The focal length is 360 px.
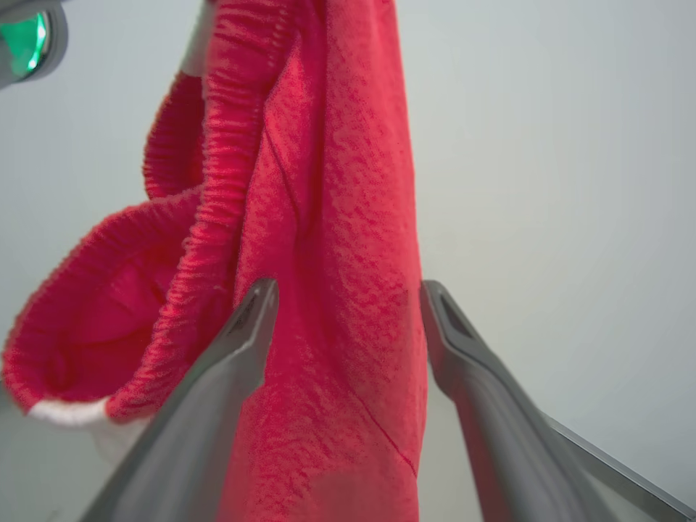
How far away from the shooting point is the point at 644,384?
1.744 feet

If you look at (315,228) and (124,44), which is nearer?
(315,228)

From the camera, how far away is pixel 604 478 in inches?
24.65

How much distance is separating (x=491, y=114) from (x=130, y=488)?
615 millimetres

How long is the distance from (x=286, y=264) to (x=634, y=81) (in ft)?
1.77

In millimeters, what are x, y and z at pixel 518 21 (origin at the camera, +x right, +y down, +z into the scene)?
(235, -331, 488)

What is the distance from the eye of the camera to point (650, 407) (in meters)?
0.54

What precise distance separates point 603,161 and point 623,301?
0.20m

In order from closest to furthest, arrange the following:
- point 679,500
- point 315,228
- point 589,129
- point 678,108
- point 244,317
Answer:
point 244,317
point 315,228
point 678,108
point 589,129
point 679,500

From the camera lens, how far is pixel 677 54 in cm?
40.3

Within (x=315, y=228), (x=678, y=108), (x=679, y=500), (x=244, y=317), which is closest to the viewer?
(x=244, y=317)

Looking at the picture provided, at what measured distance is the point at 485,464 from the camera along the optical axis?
0.06 metres

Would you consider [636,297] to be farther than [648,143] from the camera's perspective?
Yes

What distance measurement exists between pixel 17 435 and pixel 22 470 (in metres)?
0.06

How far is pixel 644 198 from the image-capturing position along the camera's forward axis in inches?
18.41

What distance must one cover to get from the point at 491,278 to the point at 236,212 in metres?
0.60

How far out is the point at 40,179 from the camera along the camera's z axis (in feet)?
1.57

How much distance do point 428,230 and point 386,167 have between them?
58.4 centimetres

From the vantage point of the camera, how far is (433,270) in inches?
27.31

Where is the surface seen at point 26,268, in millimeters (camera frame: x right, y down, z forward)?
(-485, 12, 504)

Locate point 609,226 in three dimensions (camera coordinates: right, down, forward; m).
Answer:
(0.365, -0.048, 0.502)

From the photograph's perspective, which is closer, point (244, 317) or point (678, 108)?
point (244, 317)

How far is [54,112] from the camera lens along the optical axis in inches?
18.22
